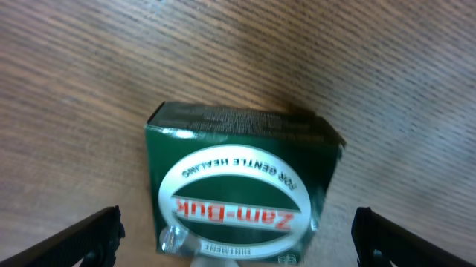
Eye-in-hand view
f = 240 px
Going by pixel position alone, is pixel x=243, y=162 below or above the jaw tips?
above

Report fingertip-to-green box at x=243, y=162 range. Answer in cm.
roughly 2.9 centimeters

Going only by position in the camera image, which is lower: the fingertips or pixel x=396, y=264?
pixel x=396, y=264

